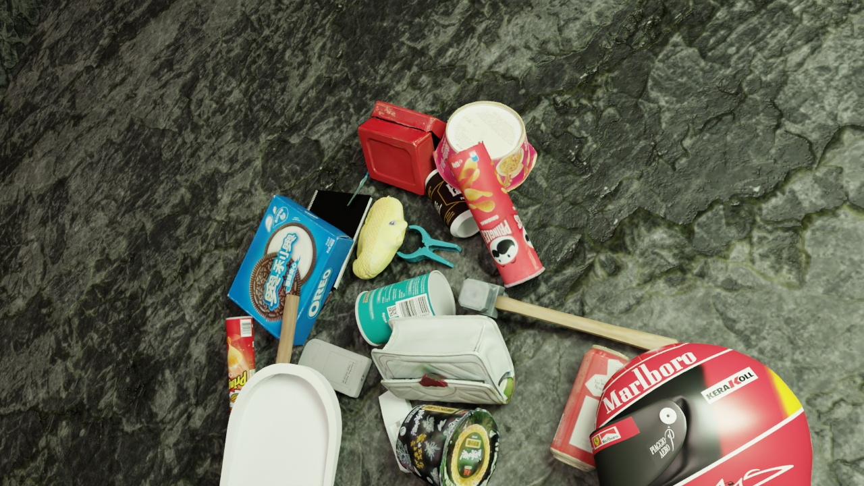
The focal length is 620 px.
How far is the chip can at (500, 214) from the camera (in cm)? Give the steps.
Edge pixels: (463, 150), (528, 280)
True span parallel to the image plane ~ 23.7 cm
Span in pixels = sqrt((528 - 463)**2 + (280 - 150)**2) = 145 px
Depth = focal length * true span / span in pixels = 620 * 23.7 / 145 = 101.3 cm
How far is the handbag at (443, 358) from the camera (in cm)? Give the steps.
Edge pixels: (372, 359), (512, 359)
True span parallel to the image plane ~ 22.1 cm
Span in pixels = 512 - 372 = 140 px
Depth = focal length * true span / span in pixels = 620 * 22.1 / 140 = 97.9 cm
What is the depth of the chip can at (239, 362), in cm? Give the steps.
Edge pixels: (227, 318), (231, 408)
True span parallel to the image plane ~ 17.2 cm
Span in pixels = sqrt((231 - 227)**2 + (408 - 318)**2) = 90 px
Depth = focal length * true span / span in pixels = 620 * 17.2 / 90 = 118.5 cm
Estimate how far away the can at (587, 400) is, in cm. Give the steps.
Edge pixels: (607, 348), (569, 465)
True span parallel to the image plane ~ 17.6 cm
Span in pixels = sqrt((607 - 569)**2 + (465 - 348)**2) = 123 px
Depth = focal length * true span / span in pixels = 620 * 17.6 / 123 = 88.7 cm
